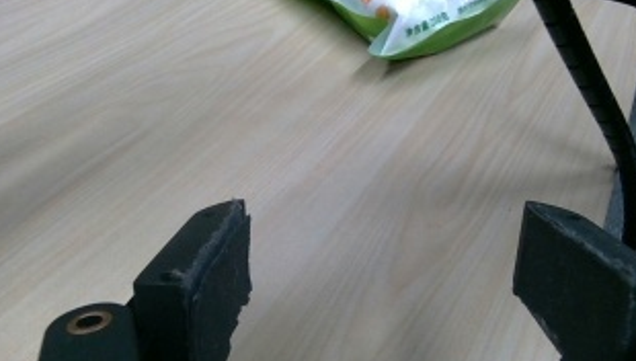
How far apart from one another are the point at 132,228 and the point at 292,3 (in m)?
0.230

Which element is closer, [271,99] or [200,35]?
[271,99]

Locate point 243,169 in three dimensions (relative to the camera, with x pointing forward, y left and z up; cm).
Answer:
(22.4, 3.7, 0.5)

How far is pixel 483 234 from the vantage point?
196 mm

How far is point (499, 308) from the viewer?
6.70 inches

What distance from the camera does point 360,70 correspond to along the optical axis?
28.7cm

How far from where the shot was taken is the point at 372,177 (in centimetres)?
22.1

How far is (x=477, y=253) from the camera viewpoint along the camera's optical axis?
18.9 centimetres

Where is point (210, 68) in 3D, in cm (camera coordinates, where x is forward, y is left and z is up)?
(28.6, 6.7, 7.0)

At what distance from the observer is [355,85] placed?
276mm

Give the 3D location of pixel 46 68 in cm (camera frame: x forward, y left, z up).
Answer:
(28.3, 16.6, 6.8)

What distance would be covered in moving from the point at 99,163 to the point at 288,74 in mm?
121

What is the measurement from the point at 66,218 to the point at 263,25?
0.193m

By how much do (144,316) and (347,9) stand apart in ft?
0.883

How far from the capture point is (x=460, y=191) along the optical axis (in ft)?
0.704

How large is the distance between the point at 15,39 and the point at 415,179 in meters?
0.277

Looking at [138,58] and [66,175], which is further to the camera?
[138,58]

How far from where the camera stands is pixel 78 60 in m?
0.291

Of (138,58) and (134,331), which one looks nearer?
(134,331)

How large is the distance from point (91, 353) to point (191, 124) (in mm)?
199

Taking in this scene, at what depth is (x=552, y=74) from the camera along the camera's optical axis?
0.289 meters

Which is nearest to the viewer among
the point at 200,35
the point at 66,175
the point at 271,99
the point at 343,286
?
the point at 343,286

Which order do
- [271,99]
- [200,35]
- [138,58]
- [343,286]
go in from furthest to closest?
1. [200,35]
2. [138,58]
3. [271,99]
4. [343,286]
